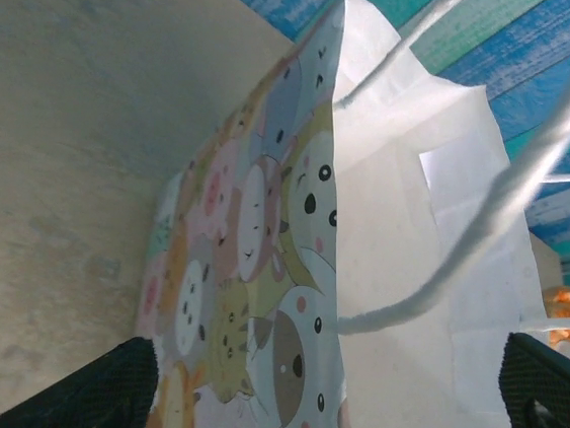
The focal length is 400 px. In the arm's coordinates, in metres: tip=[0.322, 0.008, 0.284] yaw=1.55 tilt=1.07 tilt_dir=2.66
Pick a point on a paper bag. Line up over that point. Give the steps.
Paper bag: at (239, 306)
Where the gripper would land: (97, 386)
Gap right in the picture ≈ 0.010 m
Gap up in the picture ≈ 0.026 m
Picture right, in the arm's axes = (cos(yaw), sin(yaw)) = (cos(1.55), sin(1.55)) = (0.021, 1.000)
Picture up, in the arm's axes = (-sin(yaw), cos(yaw)) = (-1.000, 0.021)
Move = gap right × picture right + gap up × picture up = 0.010 × (0.021, 1.000) + 0.026 × (-1.000, 0.021) = (-0.026, 0.011) m
Target = tip + move = (0.322, 0.008) + (-0.026, 0.011) = (0.296, 0.019) m
Distance to move = √((-0.026)² + 0.011²) = 0.028 m
Lined up to begin with (within 0.02 m)? 0.028 ≥ 0.02, so no
